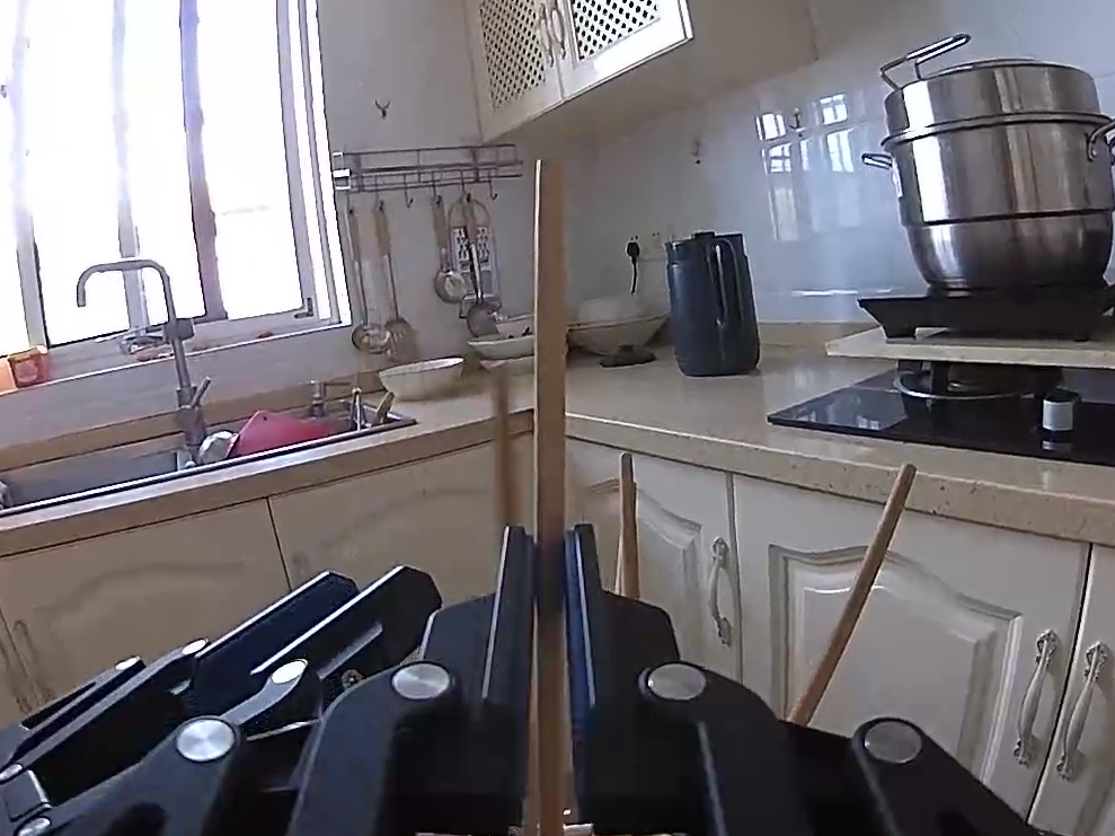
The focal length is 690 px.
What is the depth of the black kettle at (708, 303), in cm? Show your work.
Real span: about 14.9 cm
Edges: (671, 308), (754, 299)
Apparent span = sqrt((754 - 671)^2 + (308 - 299)^2) = 83 px
Depth = focal length * real span / apparent span = 690 * 14.9 / 83 = 123.9 cm
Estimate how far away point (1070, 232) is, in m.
0.613
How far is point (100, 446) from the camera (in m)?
1.245
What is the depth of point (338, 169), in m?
1.531
